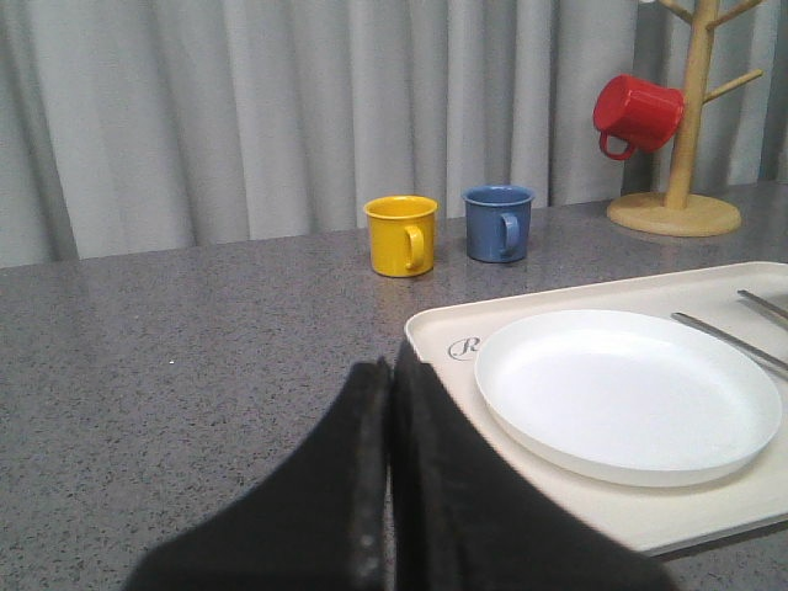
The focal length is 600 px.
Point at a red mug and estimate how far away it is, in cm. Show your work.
Position in the image: (637, 113)
Edges: (594, 109), (675, 133)
Apparent span = sqrt((675 - 594)^2 + (133 - 109)^2) = 84 px
Physical span ≈ 9.8 cm
Depth = focal length * physical span / apparent span = 600 * 9.8 / 84 = 70.0 cm
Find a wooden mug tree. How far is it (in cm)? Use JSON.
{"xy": [675, 212], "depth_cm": 75.8}
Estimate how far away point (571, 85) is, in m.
0.815
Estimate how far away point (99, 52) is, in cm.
66.0
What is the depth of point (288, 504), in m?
0.069
